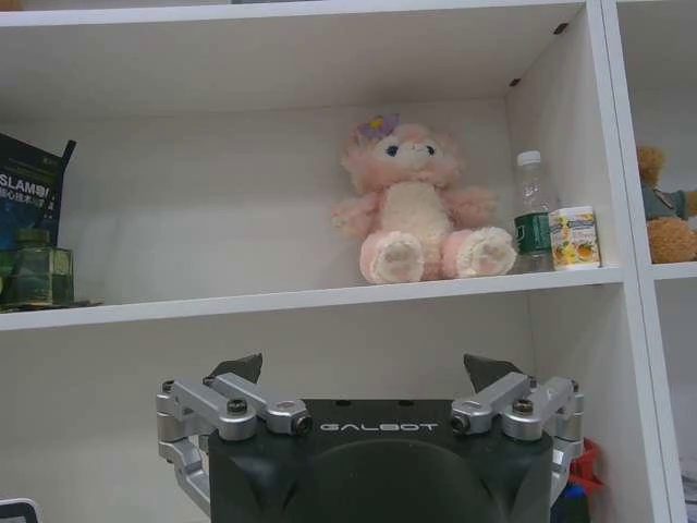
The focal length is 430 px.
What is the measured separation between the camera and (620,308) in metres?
0.50

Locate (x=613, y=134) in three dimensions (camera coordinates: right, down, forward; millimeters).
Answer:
(327, -158, 507)

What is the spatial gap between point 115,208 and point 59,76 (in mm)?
209

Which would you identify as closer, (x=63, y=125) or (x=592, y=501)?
(x=592, y=501)

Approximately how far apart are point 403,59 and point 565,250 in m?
0.35

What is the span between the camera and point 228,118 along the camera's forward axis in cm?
72.8

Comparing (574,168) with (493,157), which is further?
(493,157)

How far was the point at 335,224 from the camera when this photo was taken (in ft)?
1.97

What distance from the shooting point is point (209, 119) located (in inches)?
28.61

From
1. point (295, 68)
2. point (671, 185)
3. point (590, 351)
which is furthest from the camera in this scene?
point (671, 185)

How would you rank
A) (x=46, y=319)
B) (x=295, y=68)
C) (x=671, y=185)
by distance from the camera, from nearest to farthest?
(x=46, y=319), (x=295, y=68), (x=671, y=185)

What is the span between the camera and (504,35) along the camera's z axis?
0.57 metres

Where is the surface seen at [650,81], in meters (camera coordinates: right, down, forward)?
(0.539, -0.323, 0.734)

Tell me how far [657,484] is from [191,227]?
2.375 feet

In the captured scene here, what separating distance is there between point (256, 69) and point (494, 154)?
42.5 centimetres

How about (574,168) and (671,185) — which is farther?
(671,185)

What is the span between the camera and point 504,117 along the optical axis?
0.75 metres

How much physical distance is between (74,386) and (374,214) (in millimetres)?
555

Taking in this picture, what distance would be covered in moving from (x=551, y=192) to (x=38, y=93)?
768 millimetres

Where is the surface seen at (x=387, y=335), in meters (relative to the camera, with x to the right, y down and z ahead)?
(0.074, 0.116, 0.712)

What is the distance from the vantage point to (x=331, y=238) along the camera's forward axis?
0.72 metres

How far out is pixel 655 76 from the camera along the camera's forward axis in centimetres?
72.2

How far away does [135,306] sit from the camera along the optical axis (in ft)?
1.52
